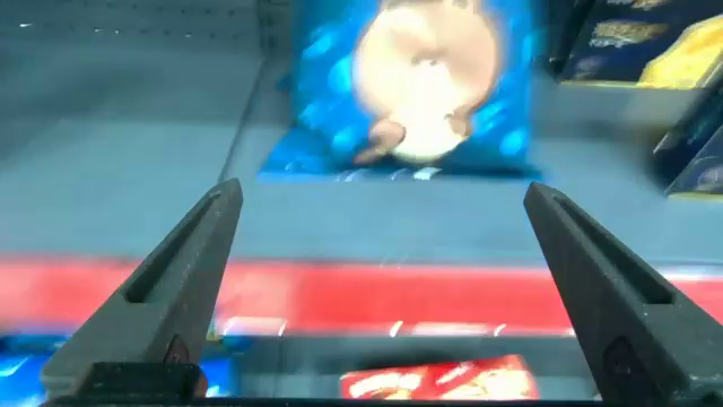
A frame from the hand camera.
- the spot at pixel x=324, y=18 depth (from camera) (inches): 9
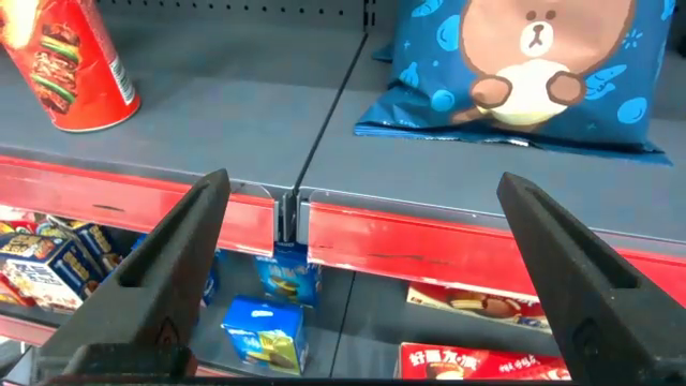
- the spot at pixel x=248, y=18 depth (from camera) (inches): 18
